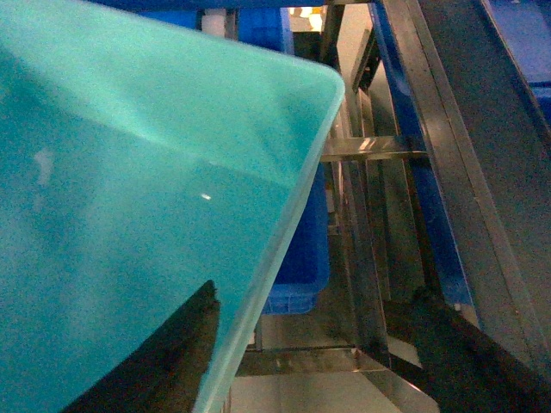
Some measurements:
What's the sideways correction so the jaws line up with the light turquoise rectangular plastic tub at (x=161, y=144)? In metres, please. Just the number. Count left as positive.
=> 0.098
Determine if the end effector, advanced 0.07 m along its pointing direction, would still be short of the light turquoise rectangular plastic tub at (x=161, y=144).
=> Yes
